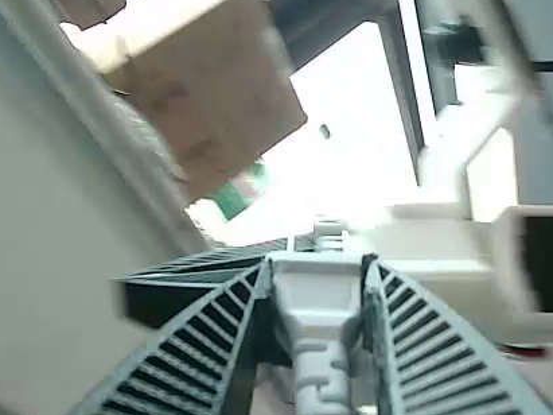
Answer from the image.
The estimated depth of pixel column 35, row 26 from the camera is 49 centimetres.
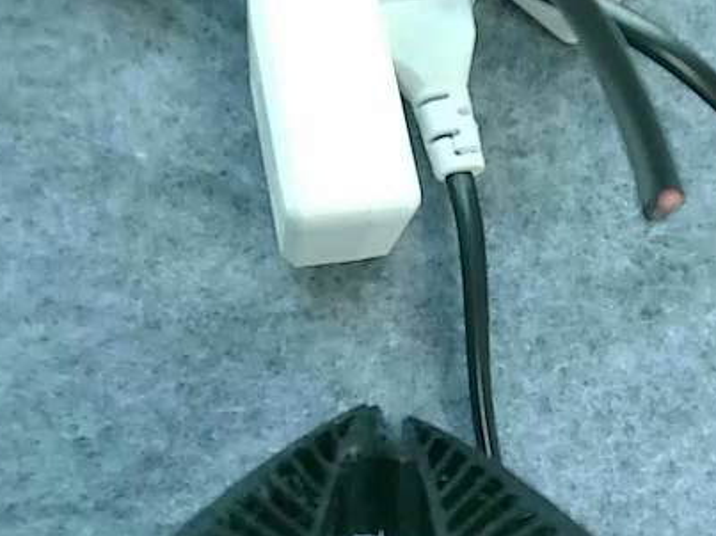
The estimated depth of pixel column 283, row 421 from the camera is 14 centimetres.
